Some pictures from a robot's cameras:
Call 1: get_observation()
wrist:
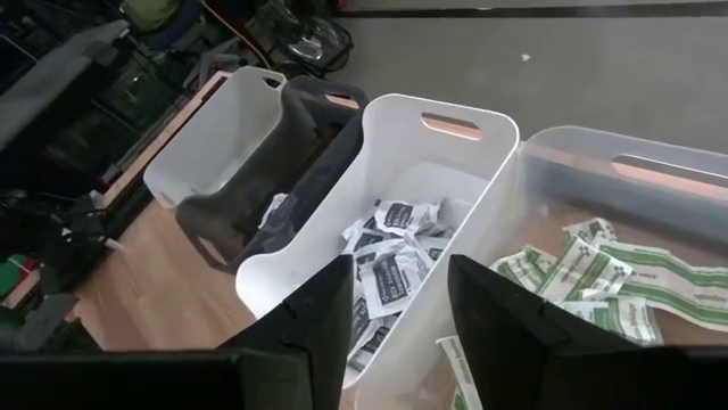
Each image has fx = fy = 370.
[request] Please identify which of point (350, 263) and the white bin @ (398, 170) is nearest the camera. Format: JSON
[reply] {"answer": "point (350, 263)"}
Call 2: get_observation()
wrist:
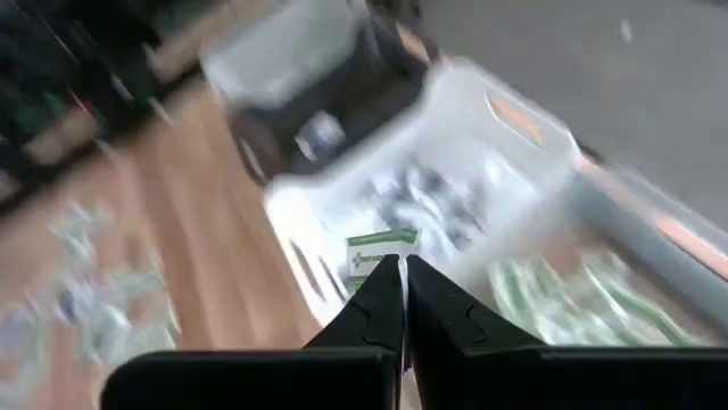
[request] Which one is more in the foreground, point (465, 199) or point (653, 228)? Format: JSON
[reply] {"answer": "point (653, 228)"}
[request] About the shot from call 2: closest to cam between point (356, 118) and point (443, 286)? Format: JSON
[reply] {"answer": "point (443, 286)"}
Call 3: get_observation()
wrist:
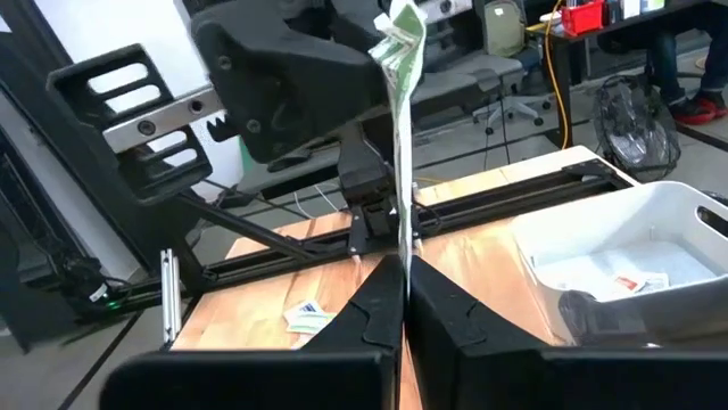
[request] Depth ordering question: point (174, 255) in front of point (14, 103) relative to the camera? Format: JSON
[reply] {"answer": true}
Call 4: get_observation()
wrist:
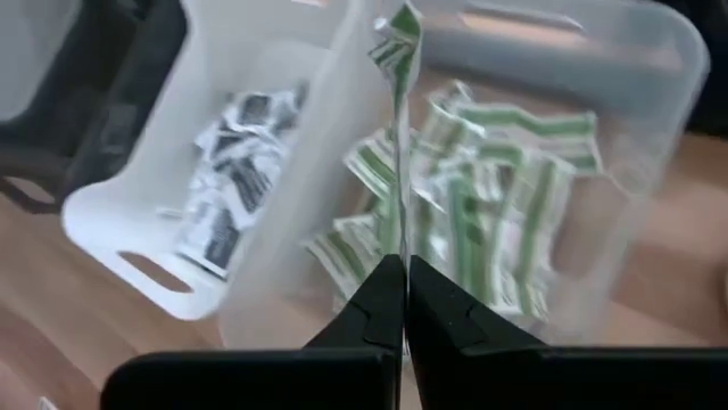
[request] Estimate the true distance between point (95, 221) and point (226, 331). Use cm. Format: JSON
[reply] {"answer_cm": 12.9}
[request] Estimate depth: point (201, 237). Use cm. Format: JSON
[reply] {"answer_cm": 24.6}
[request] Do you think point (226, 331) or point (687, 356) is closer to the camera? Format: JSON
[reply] {"answer": "point (687, 356)"}
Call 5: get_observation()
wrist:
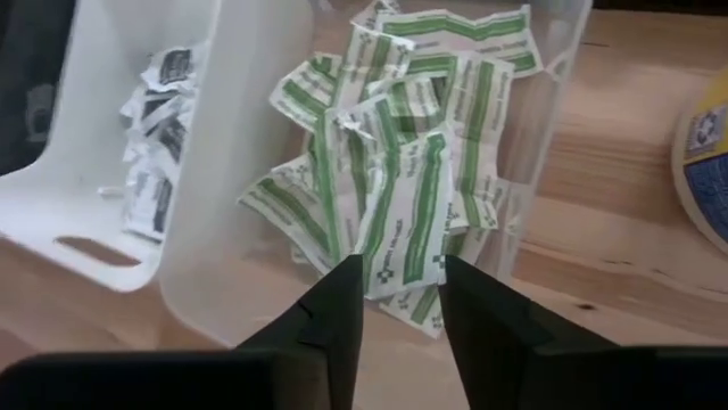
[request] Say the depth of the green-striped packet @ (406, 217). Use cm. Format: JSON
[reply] {"answer_cm": 16.3}
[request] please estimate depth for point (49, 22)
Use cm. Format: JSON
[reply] {"answer_cm": 21.4}
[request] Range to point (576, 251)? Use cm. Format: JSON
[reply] {"answer_cm": 17.9}
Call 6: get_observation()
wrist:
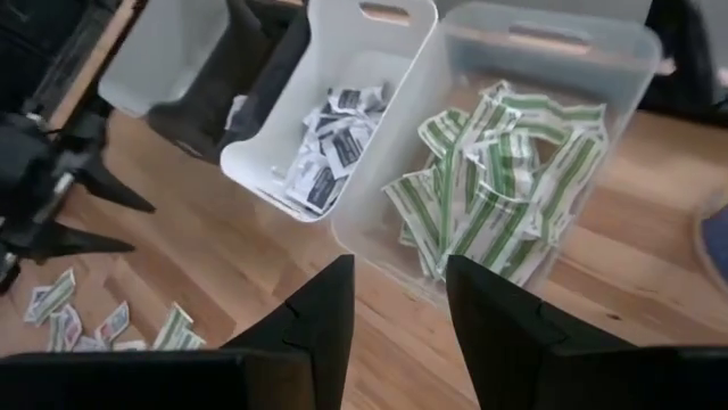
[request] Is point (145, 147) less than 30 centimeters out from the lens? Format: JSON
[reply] {"answer": false}
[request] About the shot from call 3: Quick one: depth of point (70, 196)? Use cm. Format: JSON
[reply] {"answer_cm": 236.1}
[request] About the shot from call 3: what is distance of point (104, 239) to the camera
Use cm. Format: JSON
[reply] {"answer_cm": 253.2}
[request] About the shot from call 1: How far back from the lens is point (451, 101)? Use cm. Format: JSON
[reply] {"answer_cm": 161.9}
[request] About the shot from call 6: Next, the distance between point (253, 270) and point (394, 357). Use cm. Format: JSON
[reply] {"answer_cm": 17.3}
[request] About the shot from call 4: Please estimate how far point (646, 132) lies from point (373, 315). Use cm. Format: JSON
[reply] {"answer_cm": 19.2}
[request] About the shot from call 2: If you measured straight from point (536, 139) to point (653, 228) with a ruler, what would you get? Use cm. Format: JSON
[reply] {"answer_cm": 8.8}
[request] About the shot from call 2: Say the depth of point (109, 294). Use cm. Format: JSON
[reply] {"answer_cm": 42.6}
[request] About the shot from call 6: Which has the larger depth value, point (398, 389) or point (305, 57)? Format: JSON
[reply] {"answer": "point (305, 57)"}
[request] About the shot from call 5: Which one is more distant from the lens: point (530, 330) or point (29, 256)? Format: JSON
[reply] {"answer": "point (29, 256)"}
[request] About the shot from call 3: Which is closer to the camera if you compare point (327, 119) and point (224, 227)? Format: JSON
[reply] {"answer": "point (327, 119)"}
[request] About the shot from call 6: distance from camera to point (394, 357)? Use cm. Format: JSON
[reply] {"answer_cm": 29.1}
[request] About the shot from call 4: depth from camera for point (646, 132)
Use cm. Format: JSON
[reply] {"answer_cm": 18.6}
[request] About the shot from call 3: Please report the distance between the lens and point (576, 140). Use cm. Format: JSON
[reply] {"answer_cm": 232.5}
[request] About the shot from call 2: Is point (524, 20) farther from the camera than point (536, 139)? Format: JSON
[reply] {"answer": true}
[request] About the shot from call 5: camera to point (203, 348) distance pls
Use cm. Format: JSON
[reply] {"answer_cm": 25.1}
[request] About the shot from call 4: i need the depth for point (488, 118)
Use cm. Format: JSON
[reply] {"answer_cm": 20.0}
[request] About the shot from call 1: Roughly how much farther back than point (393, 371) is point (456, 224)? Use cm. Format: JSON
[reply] {"answer_cm": 9.2}
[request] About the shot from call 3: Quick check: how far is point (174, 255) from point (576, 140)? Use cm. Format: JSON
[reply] {"answer_cm": 241.1}
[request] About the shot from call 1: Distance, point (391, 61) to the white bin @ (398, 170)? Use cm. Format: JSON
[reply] {"answer_cm": 183.3}
